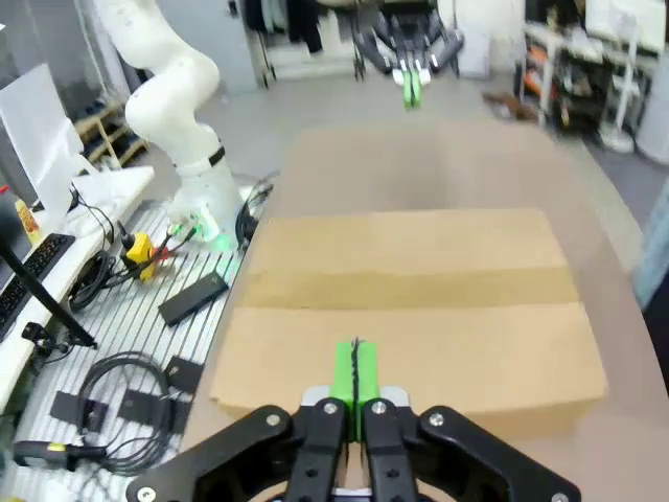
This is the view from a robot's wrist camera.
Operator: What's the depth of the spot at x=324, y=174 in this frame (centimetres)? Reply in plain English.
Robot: Somewhere near 71.4 cm.
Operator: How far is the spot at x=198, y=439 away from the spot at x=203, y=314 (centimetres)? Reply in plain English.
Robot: Approximately 35.3 cm.
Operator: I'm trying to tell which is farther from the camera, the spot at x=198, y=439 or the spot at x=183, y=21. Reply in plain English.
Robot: The spot at x=183, y=21, I'd say.
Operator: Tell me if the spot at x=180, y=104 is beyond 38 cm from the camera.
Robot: Yes
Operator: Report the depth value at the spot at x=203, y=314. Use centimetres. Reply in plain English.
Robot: 70.2 cm, roughly.
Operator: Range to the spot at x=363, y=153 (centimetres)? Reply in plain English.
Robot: 75.3 cm from the camera.
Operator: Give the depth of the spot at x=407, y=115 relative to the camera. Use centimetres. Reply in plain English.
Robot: It's 279.0 cm away.
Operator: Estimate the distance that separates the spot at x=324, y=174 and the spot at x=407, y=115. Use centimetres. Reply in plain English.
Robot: Looks like 237.4 cm.
